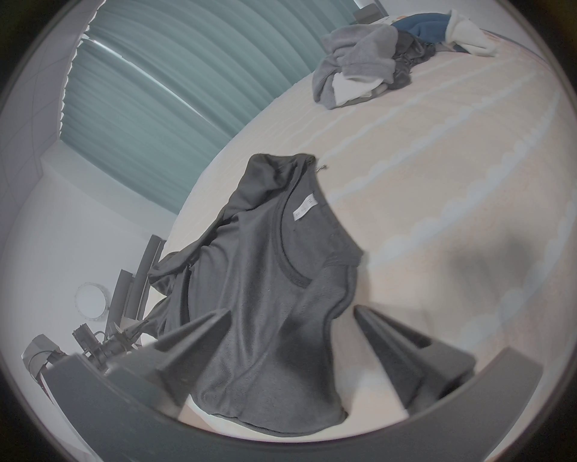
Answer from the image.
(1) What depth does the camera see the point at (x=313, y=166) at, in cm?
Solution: Approx. 20.1 cm.
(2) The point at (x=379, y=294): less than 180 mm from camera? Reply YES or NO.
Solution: YES.
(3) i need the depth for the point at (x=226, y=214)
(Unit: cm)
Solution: Approx. 28.2 cm.
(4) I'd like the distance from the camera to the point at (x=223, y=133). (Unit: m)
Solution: Approx. 1.334 m.
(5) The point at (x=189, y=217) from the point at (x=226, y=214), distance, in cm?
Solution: Approx. 48.6 cm.
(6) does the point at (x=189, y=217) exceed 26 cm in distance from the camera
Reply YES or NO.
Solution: YES.
